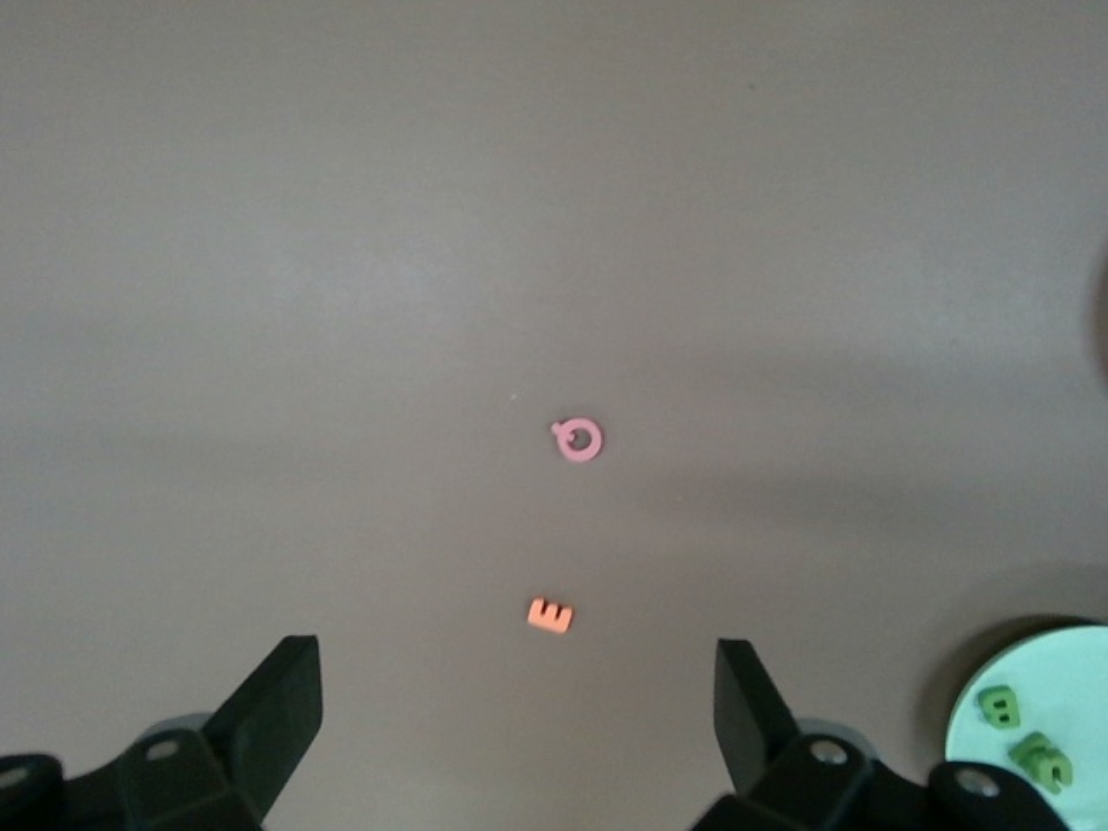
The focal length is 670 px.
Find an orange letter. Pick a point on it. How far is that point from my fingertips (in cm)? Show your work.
Where the fingertips would meet: at (517, 676), depth: about 16.4 cm
Orange letter: at (549, 613), depth: about 52.6 cm
Ahead = object depth - fingertip depth = 52.6 - 16.4 = 36.2 cm
Right of the fingertips: about 0.3 cm
Down from the fingertips: about 8.7 cm
Straight-line distance = sqrt(ahead^2 + right^2 + down^2) = sqrt(36.2^2 + 0.3^2 + 8.7^2) = 37.2 cm
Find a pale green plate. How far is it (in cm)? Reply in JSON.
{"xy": [1077, 665], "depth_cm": 50.7}
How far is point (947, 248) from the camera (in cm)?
47.3
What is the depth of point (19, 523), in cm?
55.4
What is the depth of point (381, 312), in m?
0.506
